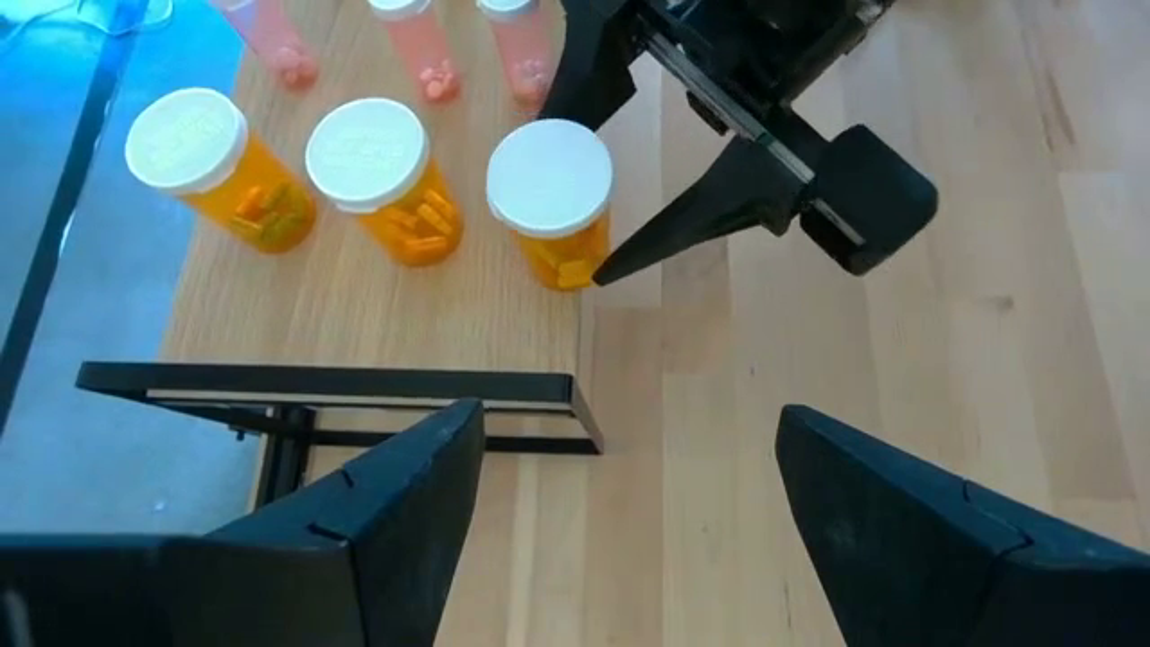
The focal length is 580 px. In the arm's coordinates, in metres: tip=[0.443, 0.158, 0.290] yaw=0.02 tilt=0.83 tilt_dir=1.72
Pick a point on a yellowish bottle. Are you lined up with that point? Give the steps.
Yellowish bottle: pixel (198, 159)
Where the gripper would land if it went straight down: (664, 567)
Error right in the picture ≈ -0.170 m
Error up in the picture ≈ 0.132 m
Picture right, in the arm's axes = (cos(yaw), sin(yaw)) = (cos(0.02), sin(0.02)) = (1.000, 0.020)
Picture up, in the arm's axes = (-sin(yaw), cos(yaw)) = (-0.020, 1.000)
Move = error right * picture right + error up * picture up = -0.170 * (1.000, 0.020) + 0.132 * (-0.020, 1.000) = (-0.173, 0.129) m
Target = tip + move = (0.443, 0.158) + (-0.173, 0.129) = (0.270, 0.287) m
Distance to move = sqrt((-0.173)^2 + 0.129^2) = 0.216 m
Lined up (within 0.02 m)? 0.216 >= 0.02, so no
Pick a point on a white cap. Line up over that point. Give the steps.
White cap: pixel (548, 169)
Where the gripper would land if it went straight down: (664, 567)
Error right in the picture ≈ -0.030 m
Error up in the picture ≈ 0.117 m
Picture right, in the arm's axes = (cos(yaw), sin(yaw)) = (cos(0.02), sin(0.02)) = (1.000, 0.020)
Picture up, in the arm's axes = (-sin(yaw), cos(yaw)) = (-0.020, 1.000)
Move = error right * picture right + error up * picture up = -0.030 * (1.000, 0.020) + 0.117 * (-0.020, 1.000) = (-0.032, 0.116) m
Target = tip + move = (0.443, 0.158) + (-0.032, 0.116) = (0.411, 0.274) m
Distance to move = sqrt((-0.032)^2 + 0.116^2) = 0.120 m
Lined up already (within 0.02 m)? 0.120 >= 0.02, so no
